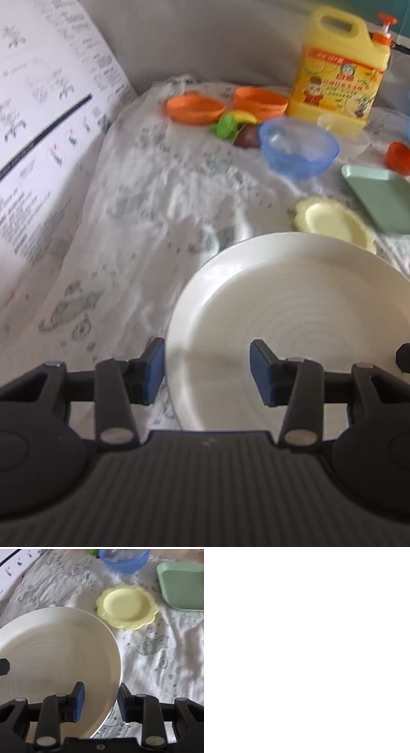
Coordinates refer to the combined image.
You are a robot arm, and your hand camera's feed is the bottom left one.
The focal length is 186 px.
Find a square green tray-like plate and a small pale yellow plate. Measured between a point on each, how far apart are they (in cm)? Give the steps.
Square green tray-like plate: at (194, 589), depth ≈ 30.7 cm
Small pale yellow plate: at (126, 605), depth ≈ 29.7 cm
Gap in the image plane ≈ 13.9 cm
Depth gap = 30.7 - 29.7 = 1.0 cm
Straight-line distance = √(gap in the image plane² + depth gap²) = √(13.9² + 1.0²) = 13.9 cm
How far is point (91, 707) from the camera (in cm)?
14.7
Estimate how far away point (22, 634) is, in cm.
20.7
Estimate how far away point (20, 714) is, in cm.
7.4
